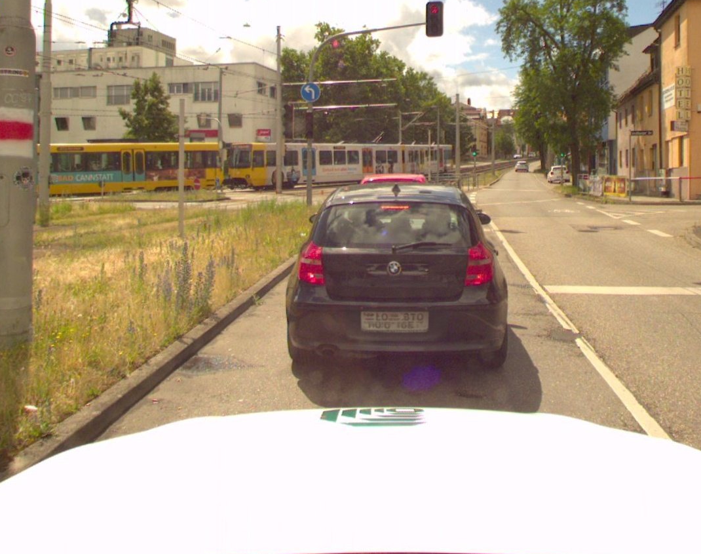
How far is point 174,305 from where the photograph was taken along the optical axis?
20.4ft

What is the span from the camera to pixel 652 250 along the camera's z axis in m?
11.5

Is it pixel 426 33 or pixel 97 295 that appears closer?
pixel 97 295

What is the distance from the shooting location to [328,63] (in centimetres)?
7241

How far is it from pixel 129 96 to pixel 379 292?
74.2 m

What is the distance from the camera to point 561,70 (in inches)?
1387

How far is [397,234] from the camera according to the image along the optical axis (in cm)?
480

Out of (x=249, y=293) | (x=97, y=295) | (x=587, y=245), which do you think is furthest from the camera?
(x=587, y=245)

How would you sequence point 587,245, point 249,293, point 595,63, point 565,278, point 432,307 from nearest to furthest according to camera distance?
1. point 432,307
2. point 249,293
3. point 565,278
4. point 587,245
5. point 595,63

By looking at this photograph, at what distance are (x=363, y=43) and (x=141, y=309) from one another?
7133cm

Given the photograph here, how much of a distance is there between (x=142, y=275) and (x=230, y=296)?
4.16 ft

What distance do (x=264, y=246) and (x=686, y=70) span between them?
21.9 m

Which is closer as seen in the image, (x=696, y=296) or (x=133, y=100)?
(x=696, y=296)

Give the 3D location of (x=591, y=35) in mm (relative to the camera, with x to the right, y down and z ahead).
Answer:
(13176, -12920, 32785)

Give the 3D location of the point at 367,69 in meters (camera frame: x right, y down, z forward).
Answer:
(1.97, -24.54, 73.30)

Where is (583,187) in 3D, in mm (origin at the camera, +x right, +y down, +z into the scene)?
(11786, -4497, 31652)

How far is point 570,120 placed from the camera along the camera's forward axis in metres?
35.6

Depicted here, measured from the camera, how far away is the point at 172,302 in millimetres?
6248

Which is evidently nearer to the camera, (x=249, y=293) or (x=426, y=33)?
(x=249, y=293)

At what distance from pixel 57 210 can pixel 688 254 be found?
18703 mm

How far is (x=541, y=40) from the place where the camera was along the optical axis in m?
40.0

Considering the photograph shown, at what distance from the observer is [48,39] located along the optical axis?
22576 millimetres

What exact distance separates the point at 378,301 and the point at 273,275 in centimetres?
439
